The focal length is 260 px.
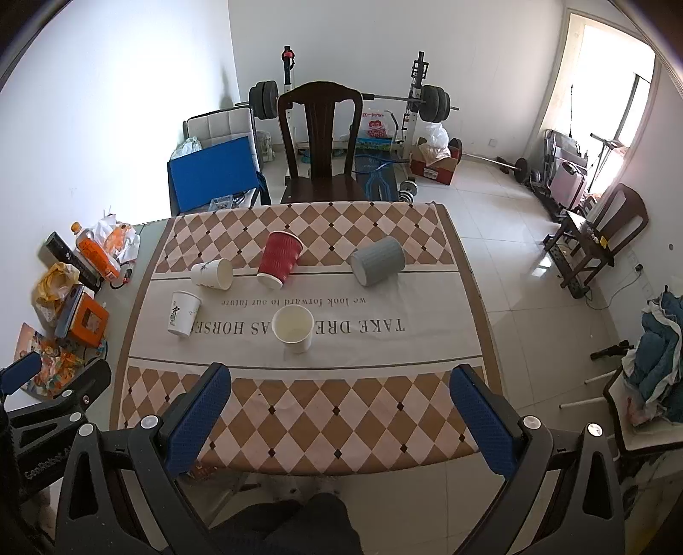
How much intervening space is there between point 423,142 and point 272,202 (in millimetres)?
1377

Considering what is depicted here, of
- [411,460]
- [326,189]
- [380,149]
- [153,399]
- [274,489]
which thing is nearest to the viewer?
[411,460]

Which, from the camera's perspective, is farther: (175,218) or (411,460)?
(175,218)

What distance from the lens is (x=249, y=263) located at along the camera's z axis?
2.071ft

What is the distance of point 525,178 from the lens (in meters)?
2.15

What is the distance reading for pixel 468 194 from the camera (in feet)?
6.55

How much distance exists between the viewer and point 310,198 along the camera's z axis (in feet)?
4.21

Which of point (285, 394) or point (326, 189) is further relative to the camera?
point (326, 189)

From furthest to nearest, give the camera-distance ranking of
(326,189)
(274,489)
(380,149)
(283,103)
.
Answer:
(380,149), (326,189), (283,103), (274,489)

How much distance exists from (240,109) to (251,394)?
1.33 meters

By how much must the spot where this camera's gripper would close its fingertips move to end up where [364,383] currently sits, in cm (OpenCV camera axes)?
(4.7, 14.1, 35.3)

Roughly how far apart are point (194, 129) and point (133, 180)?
0.55m

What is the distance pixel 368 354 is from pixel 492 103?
107.59 inches

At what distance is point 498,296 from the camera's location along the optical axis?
4.690 feet

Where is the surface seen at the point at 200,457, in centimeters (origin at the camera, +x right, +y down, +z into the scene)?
(-26.9, 32.5, 38.2)

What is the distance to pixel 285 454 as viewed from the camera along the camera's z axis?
0.40 meters

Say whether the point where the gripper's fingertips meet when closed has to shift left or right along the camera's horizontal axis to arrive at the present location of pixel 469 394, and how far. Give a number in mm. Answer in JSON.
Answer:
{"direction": "right", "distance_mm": 51}

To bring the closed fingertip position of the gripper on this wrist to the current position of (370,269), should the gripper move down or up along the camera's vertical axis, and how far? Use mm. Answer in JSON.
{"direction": "up", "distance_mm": 79}

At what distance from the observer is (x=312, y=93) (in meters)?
1.00

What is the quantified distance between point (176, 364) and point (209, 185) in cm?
100.1

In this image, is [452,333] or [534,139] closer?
[452,333]

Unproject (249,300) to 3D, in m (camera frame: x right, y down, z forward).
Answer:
(-0.204, 0.023, 0.575)

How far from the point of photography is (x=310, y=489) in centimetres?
85.1

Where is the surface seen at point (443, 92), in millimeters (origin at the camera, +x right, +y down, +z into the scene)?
(784, -1488, 1447)

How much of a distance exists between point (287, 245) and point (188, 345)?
320 mm

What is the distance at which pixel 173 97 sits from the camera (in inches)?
34.60

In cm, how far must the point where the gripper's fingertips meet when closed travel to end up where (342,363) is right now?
38.8
